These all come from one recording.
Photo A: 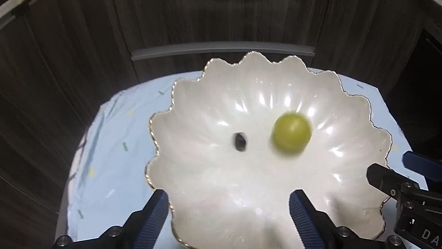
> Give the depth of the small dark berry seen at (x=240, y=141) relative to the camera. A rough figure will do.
25 centimetres
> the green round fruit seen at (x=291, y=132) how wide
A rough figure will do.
5 centimetres
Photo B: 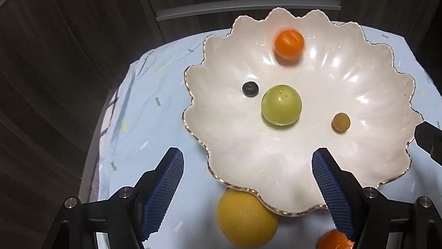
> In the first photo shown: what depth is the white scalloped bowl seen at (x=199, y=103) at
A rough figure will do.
25 centimetres
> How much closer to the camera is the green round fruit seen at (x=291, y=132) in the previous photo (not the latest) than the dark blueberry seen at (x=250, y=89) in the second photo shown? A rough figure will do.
6 centimetres
